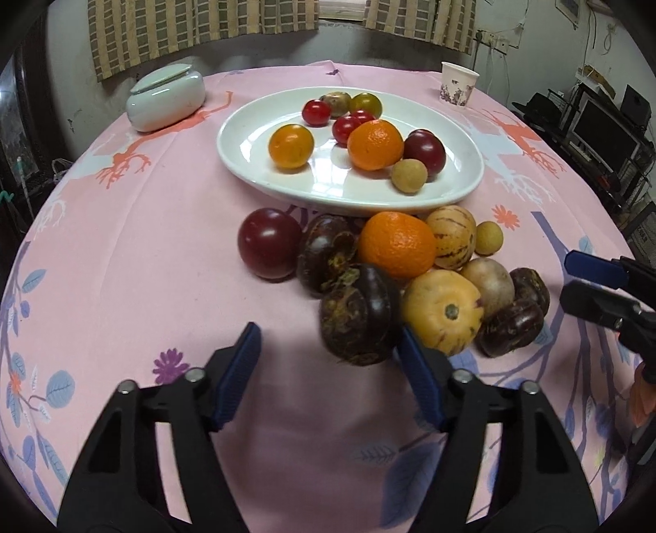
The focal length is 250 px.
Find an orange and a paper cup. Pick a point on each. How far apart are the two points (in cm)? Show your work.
Orange: pixel (395, 241), depth ≈ 12.4 cm
Paper cup: pixel (458, 80), depth ≈ 31.0 cm
Difference in the image plane ≈ 36.0 cm
Depth difference = 31.0 − 12.4 = 18.6 cm
Distance = √(difference in the image plane² + depth difference²) = √(36.0² + 18.6²) = 40.5 cm
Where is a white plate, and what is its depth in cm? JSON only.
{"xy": [329, 184], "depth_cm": 19.4}
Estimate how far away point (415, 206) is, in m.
0.14
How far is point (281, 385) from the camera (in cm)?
11.5
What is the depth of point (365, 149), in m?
0.17
